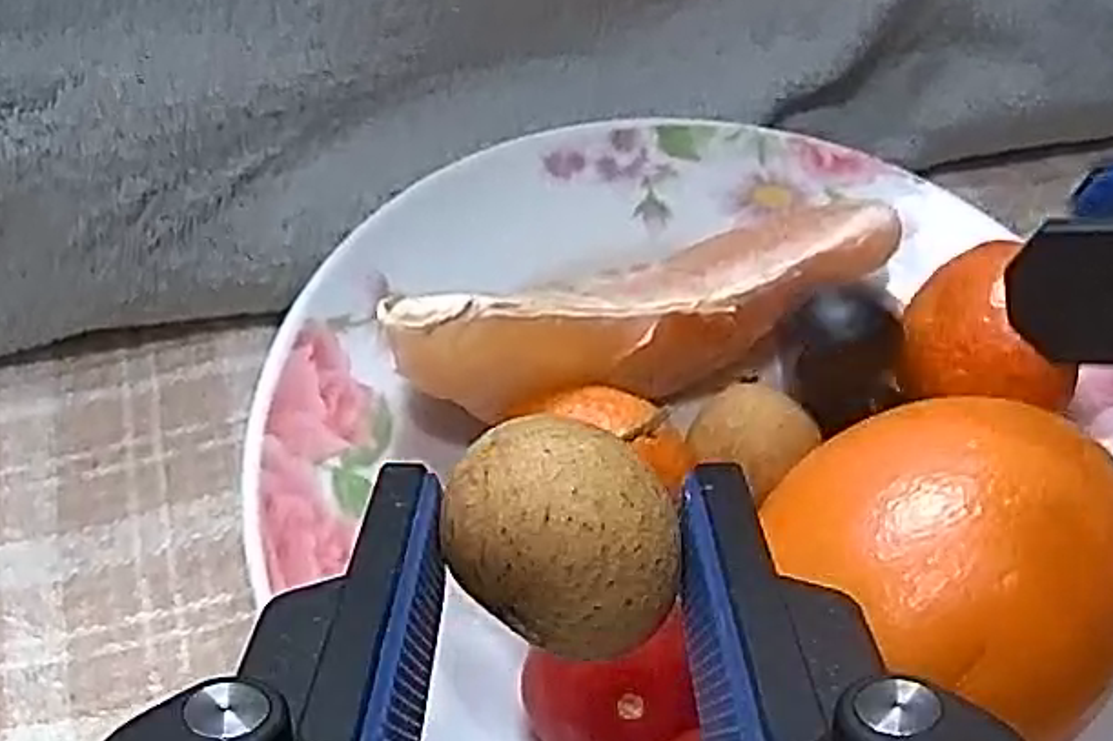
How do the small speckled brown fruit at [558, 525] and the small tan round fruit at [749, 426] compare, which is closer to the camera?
the small speckled brown fruit
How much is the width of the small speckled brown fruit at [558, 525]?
2.7 cm
